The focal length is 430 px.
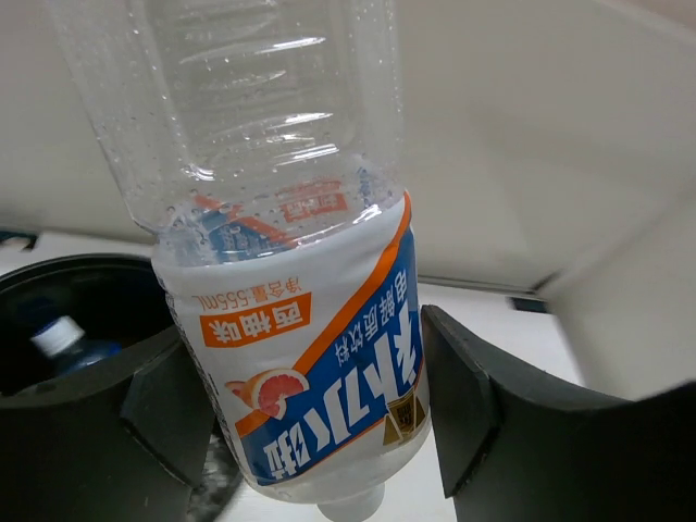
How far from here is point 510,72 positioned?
506 millimetres

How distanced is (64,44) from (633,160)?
0.77 metres

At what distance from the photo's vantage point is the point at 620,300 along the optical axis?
2.797 feet

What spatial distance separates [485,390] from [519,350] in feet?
2.83

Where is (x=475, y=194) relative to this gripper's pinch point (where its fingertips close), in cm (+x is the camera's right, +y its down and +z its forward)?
(22.4, -13.1, 53.6)

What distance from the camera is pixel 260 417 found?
0.10m

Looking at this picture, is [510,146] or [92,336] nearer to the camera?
[92,336]

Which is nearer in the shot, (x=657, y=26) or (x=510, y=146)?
(x=657, y=26)

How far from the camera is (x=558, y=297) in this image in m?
0.99

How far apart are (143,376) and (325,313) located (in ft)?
0.13

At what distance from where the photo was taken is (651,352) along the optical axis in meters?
0.79

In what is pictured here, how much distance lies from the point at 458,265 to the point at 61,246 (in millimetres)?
695

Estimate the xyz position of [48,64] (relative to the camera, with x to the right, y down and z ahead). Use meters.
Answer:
(-0.297, -0.204, 0.430)

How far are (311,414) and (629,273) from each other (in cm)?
94.3

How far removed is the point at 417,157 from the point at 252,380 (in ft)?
1.82

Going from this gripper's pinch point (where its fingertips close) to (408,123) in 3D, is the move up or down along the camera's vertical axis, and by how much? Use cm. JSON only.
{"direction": "up", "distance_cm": 20.0}

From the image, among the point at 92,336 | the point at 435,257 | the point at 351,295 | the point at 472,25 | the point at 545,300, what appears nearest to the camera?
the point at 351,295

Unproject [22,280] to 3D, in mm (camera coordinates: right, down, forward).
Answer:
(-243, 11, 323)

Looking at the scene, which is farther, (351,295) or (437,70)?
(437,70)

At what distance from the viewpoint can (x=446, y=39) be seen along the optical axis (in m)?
0.46

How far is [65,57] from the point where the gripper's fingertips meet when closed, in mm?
449

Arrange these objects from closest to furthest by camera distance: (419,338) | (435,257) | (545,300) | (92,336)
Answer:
1. (419,338)
2. (92,336)
3. (435,257)
4. (545,300)

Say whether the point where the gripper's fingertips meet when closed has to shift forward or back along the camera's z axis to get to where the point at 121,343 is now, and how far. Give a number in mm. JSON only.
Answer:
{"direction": "forward", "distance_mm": 277}

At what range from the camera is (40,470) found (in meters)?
0.05

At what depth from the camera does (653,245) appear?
0.80m

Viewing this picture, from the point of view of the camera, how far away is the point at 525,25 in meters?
0.46

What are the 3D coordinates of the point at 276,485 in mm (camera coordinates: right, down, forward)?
(-16, 54, 105)
